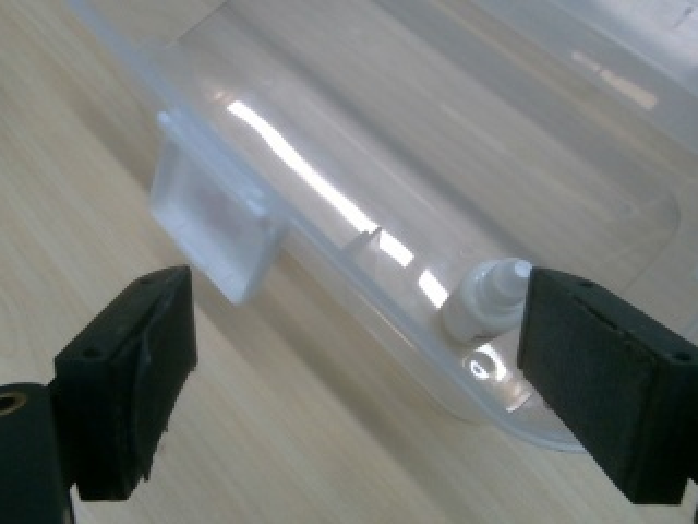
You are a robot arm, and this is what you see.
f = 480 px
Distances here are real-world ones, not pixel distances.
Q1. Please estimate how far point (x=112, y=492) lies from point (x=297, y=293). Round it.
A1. 19 centimeters

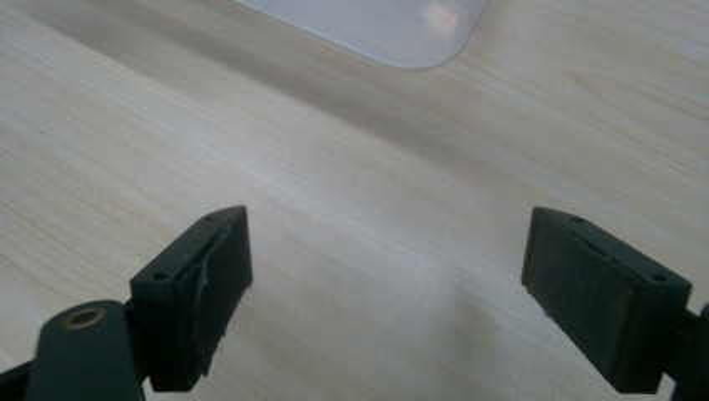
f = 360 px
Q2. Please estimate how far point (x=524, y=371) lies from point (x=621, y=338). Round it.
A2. 5 centimeters

